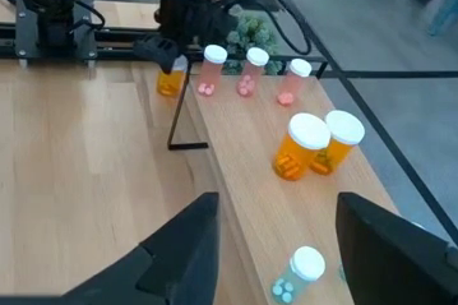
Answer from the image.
Q: Going 98 mm along the direction the fingers point: short of the bottle near (306, 263) still? Yes or no?
A: yes
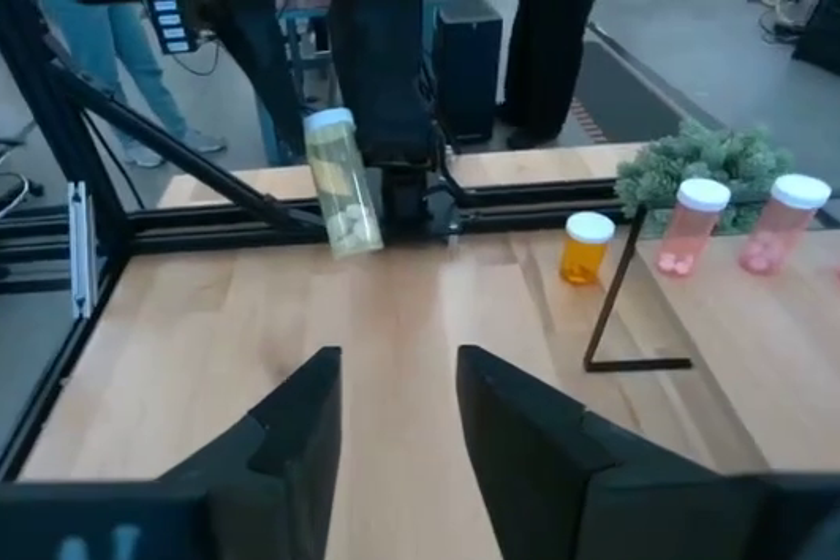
Q: Going 400 mm along the direction the fingers point: short of the pink bottle near (799, 195) still? Yes or no?
A: no
